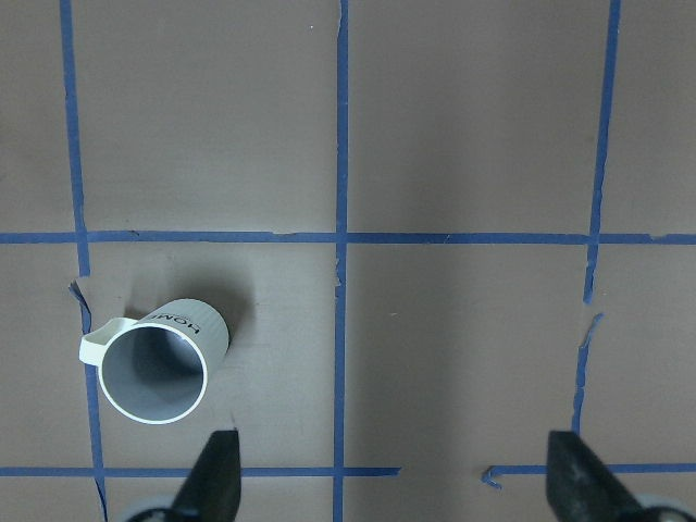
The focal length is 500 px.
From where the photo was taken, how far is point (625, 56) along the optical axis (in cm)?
45.9

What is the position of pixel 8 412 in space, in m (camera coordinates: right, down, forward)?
(-0.341, 0.151, 0.496)

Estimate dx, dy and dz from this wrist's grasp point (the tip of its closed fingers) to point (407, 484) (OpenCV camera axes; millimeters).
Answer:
(44, 173, 359)

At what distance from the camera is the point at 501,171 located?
1.548 feet

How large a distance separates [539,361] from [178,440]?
14.60 inches

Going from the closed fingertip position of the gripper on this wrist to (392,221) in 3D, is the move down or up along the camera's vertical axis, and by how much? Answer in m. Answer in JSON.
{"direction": "up", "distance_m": 0.095}

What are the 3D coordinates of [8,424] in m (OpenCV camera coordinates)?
(-0.343, 0.164, 0.498)

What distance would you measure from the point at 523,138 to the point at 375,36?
0.540 feet

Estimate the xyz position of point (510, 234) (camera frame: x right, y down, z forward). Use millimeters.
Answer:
(151, -25, 481)

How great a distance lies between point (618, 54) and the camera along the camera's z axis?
0.458 m

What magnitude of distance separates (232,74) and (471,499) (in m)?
0.482

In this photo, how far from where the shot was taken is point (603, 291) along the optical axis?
1.617ft

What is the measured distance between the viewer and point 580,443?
0.135m

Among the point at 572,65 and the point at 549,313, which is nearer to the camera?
the point at 572,65

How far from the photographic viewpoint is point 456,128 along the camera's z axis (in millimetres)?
465

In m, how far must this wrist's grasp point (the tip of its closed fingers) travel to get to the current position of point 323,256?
0.328

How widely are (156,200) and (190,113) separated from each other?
8.6 centimetres

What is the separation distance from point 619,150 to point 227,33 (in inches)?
14.78

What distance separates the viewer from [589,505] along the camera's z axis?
0.391ft

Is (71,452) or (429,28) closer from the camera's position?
(429,28)

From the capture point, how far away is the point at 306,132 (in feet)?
1.514

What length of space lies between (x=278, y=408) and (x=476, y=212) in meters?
0.273

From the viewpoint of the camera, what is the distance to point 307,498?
1.702 ft

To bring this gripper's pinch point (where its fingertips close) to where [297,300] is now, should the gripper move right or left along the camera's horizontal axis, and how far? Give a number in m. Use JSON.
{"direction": "left", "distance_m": 0.065}
